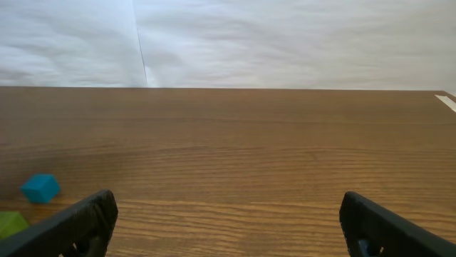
Prompt: Is the green cube at (13, 222) closer to the image's right edge than to its left edge?
Response: No.

Prompt: Where, left or right, would the green cube at (13, 222) be in a top-bottom flipped copy of the picture?
Response: Left.

